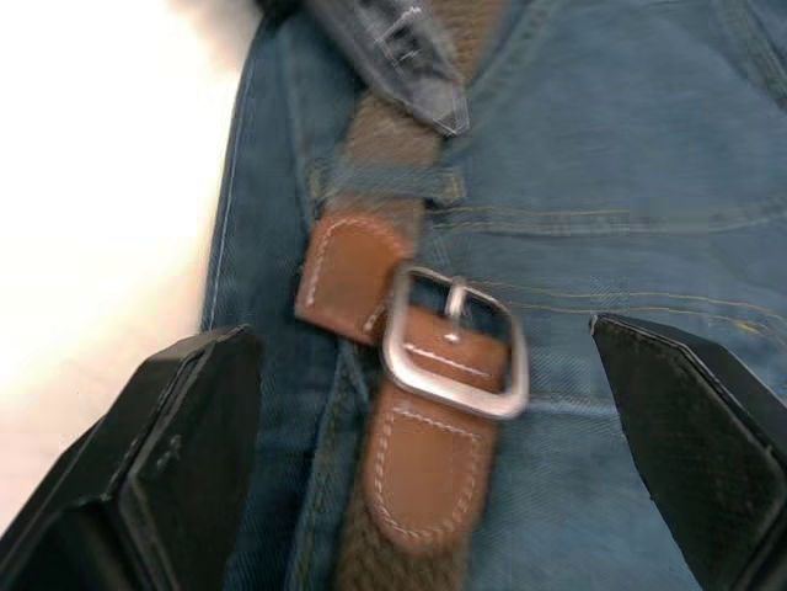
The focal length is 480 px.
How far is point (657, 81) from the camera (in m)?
0.22
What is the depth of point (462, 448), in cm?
11.5
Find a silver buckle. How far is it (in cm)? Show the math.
Pixel: (504, 405)
Edge pixels: (388, 319), (527, 365)
Size in pixels = sqrt((527 - 388)**2 + (365 - 319)**2) = 146 px
Actual size ~ 3.8 cm
Depth = focal length * actual size / size in pixels = 480 * 3.8 / 146 = 12.5 cm
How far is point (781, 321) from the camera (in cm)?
17.3
